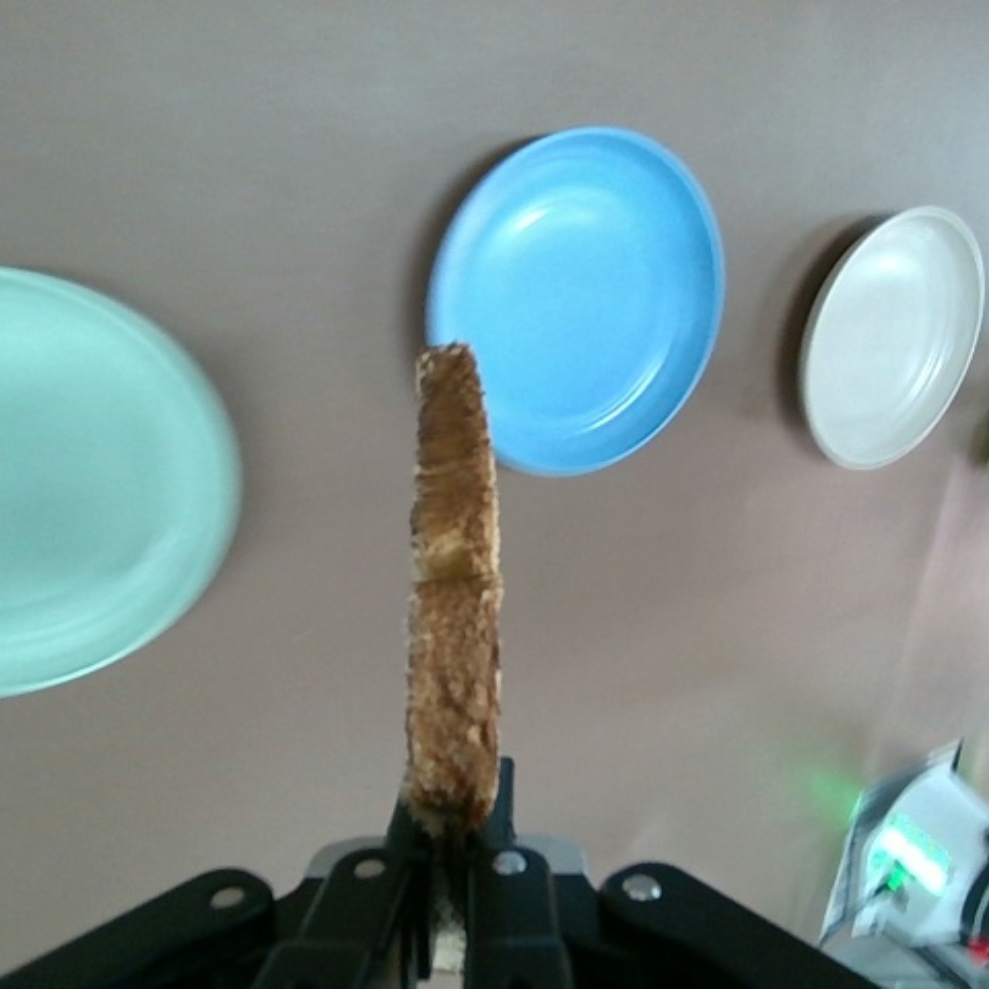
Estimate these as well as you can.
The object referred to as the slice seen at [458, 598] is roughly 3.5 inches long.
